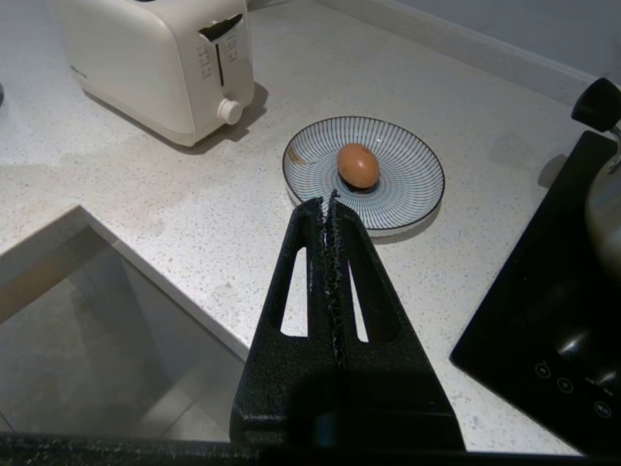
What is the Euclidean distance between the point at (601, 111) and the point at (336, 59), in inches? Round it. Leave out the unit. 15
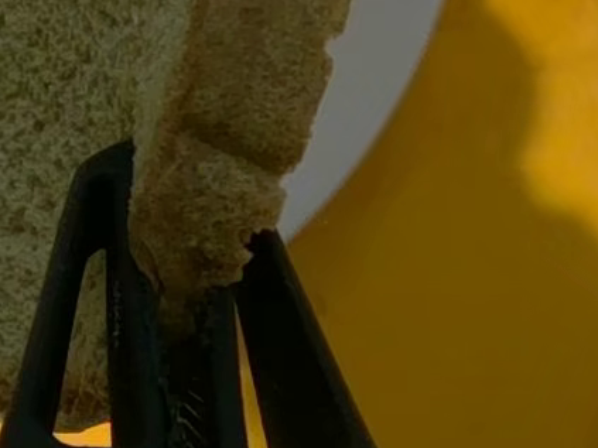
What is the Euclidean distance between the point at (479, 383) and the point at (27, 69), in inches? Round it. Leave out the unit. 6
